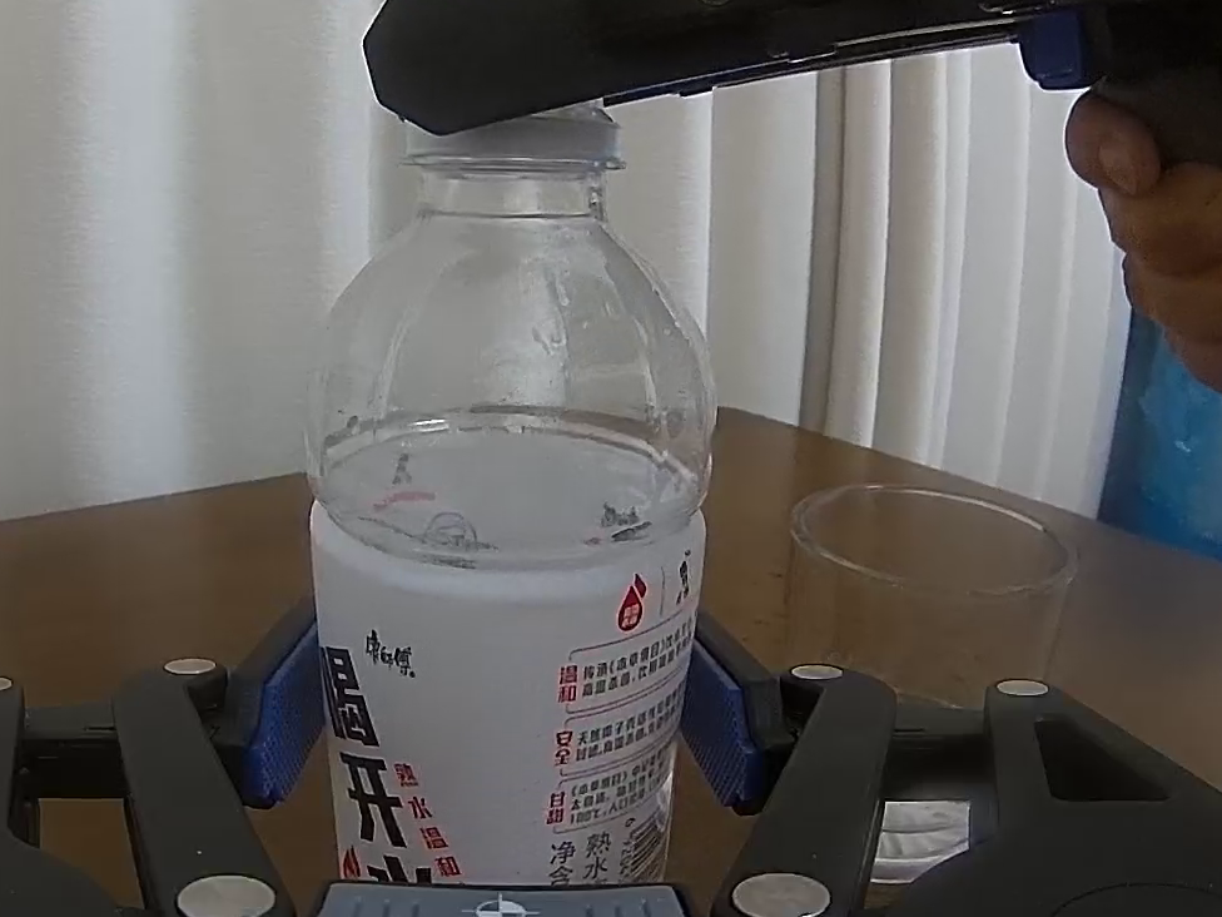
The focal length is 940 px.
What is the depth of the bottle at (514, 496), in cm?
12.6
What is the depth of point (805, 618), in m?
0.211
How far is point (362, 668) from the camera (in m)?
0.122
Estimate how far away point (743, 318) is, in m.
0.722
